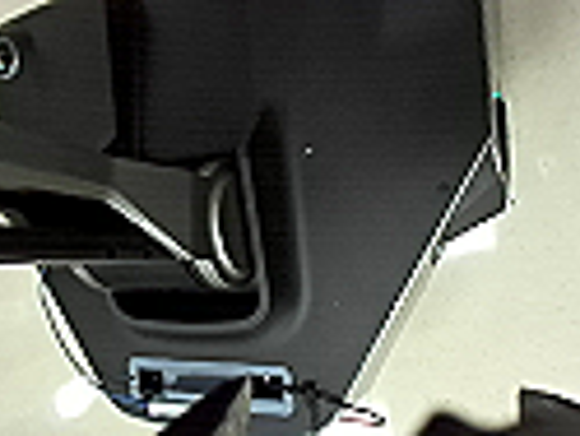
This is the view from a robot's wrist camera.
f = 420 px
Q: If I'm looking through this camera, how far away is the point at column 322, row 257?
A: ~40.4cm
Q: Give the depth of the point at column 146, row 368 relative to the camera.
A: ~52.8cm
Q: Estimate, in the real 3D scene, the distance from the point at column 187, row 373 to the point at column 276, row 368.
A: ~12.2cm
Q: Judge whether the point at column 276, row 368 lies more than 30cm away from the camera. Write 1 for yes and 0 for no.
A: 1
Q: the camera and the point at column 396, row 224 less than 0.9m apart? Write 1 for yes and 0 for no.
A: 1
